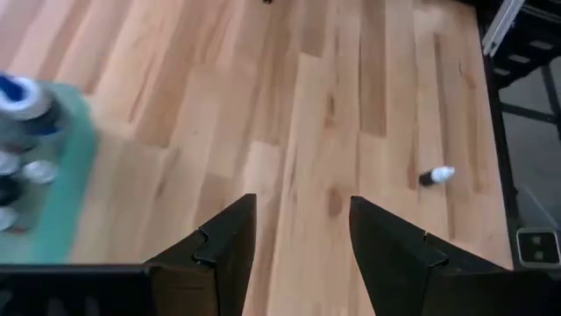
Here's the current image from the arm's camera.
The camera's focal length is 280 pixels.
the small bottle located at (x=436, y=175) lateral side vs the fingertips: Right
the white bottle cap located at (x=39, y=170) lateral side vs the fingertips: Left
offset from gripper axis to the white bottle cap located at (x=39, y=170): 21.6 cm to the left; 3.4 cm down
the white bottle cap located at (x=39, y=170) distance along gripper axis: 12.3 cm
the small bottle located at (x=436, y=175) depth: 34.2 cm
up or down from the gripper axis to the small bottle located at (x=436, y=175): Down
